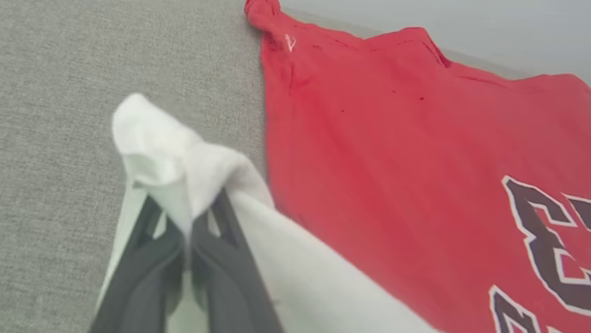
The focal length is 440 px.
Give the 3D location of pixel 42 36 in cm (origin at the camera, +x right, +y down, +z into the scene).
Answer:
(-15.1, -7.9, 23.9)

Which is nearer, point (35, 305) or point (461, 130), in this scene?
point (35, 305)

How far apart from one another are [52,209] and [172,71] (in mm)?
123

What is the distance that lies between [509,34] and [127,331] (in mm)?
701

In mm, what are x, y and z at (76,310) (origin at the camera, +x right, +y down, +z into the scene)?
(-76, 51, 145)

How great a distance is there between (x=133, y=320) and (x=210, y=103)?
0.198 m

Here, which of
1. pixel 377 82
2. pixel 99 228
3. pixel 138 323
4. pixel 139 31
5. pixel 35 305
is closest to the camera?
pixel 138 323

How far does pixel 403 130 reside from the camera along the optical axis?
0.290 meters

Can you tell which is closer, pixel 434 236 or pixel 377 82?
pixel 434 236

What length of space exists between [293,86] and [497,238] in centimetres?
14.0

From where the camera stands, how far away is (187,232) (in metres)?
0.077

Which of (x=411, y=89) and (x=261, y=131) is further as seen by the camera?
(x=411, y=89)

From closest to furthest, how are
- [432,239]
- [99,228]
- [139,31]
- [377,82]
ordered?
[99,228]
[432,239]
[139,31]
[377,82]

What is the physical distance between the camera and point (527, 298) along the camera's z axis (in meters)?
0.228

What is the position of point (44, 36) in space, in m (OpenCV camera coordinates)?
(-0.150, -0.079, 0.240)

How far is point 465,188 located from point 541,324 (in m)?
0.076

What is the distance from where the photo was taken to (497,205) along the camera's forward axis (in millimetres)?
268

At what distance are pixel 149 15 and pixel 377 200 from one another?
0.669ft

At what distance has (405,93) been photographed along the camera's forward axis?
13.05 inches

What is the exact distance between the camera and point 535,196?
28.7cm

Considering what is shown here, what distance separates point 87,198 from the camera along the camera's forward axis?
0.175 m

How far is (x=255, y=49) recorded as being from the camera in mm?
313

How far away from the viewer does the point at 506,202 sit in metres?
0.273
